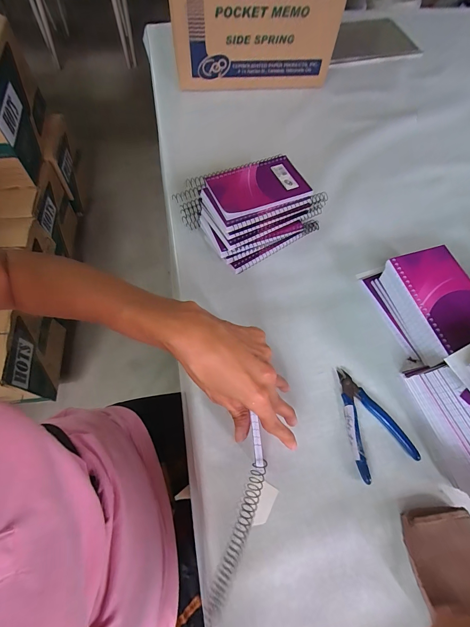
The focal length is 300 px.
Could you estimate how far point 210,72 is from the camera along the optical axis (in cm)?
60.9

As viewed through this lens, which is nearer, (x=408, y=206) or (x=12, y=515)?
(x=12, y=515)

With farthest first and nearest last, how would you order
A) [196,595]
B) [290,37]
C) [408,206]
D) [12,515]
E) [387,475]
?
[290,37] > [408,206] > [196,595] > [387,475] > [12,515]

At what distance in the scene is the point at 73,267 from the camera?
0.30m

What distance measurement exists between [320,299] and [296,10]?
52.7 cm

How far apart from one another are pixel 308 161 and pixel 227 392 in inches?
19.83

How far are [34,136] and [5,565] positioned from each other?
52.02 inches

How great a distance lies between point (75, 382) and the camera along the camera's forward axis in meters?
1.20

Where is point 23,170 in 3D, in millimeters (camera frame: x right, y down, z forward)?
(-717, -486, 1029)

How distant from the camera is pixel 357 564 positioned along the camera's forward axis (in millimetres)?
292

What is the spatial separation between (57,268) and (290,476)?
31.9 cm

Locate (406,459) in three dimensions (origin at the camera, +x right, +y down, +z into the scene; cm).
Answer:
(18.9, 16.1, 33.5)

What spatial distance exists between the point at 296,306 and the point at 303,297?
1.9 cm

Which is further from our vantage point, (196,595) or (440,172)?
(440,172)

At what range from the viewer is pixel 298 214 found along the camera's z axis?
43.3cm

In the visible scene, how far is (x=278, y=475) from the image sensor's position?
32.1 cm

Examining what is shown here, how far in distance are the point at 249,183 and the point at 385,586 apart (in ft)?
1.56

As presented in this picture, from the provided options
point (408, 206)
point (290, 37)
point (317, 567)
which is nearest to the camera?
point (317, 567)

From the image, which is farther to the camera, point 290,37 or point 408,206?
point 290,37

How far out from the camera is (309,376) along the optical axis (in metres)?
0.37

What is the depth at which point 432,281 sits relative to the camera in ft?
1.17

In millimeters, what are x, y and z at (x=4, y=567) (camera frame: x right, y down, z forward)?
(-133, 146, 175)

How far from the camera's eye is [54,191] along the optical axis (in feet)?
4.05
